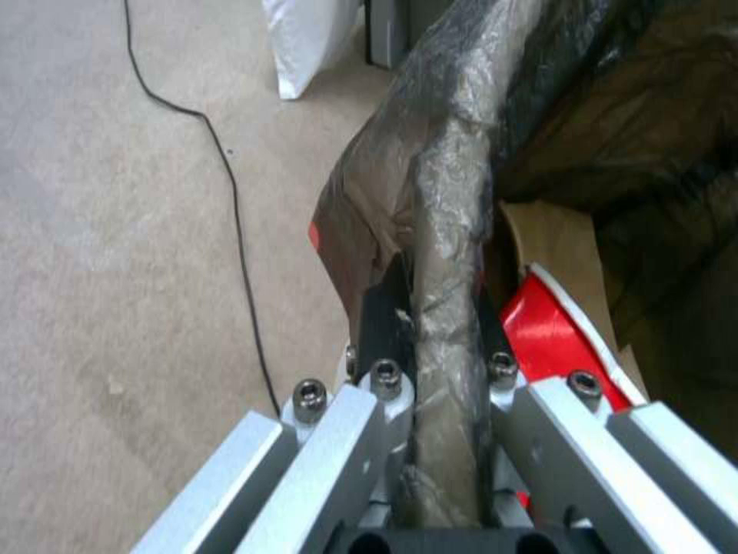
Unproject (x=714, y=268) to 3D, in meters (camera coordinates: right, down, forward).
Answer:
(0.196, -0.004, 0.213)

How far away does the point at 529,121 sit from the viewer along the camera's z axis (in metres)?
0.155

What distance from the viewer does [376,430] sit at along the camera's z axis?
8.2 cm

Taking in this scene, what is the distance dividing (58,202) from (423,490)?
84.6 cm

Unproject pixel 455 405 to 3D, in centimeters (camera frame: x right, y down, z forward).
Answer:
(2.1, 2.3, 9.1)

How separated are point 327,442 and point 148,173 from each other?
2.596ft

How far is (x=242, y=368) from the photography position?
0.540m

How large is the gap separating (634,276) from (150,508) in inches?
20.83

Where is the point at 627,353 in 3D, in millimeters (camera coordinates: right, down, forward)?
(165, 35, 240)

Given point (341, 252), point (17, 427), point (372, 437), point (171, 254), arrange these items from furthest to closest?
point (171, 254)
point (17, 427)
point (341, 252)
point (372, 437)

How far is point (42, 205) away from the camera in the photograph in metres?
0.679

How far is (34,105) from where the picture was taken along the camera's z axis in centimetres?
81.4

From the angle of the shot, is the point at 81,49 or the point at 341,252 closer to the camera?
the point at 341,252

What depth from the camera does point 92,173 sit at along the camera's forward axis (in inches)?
28.35

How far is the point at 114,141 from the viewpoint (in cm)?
76.4

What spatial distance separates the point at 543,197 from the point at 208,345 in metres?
0.485

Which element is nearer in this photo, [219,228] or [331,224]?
[331,224]

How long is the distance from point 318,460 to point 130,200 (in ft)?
2.513

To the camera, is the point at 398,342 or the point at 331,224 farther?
the point at 331,224

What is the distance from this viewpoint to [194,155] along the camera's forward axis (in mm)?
747

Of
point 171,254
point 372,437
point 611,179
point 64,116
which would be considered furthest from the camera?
point 64,116

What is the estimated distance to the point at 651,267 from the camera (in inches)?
9.19

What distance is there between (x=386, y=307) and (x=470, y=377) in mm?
32
